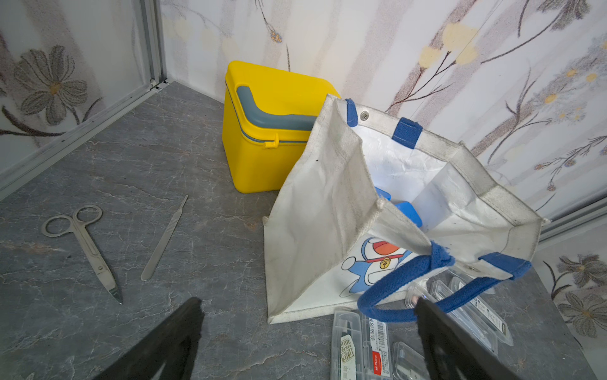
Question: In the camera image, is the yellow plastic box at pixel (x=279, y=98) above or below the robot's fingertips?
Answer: Above.

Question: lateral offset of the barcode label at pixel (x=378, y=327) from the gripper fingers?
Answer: 10.3 centimeters to the right.

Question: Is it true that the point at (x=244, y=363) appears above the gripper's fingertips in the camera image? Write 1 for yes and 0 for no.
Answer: 0.

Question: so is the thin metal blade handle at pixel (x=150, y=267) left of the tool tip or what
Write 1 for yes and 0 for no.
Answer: 1

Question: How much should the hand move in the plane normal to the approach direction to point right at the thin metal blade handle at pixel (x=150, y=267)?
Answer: 19.5 centimeters to the left, 11.2 centimeters down.

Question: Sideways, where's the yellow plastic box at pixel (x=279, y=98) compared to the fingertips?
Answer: 4.4 centimeters to the left.

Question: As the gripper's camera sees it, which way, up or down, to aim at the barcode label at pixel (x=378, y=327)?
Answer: Down.

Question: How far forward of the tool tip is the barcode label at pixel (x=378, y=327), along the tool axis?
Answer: 13.1 centimeters.

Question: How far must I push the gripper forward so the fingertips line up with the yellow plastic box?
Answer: 27.8 centimeters.

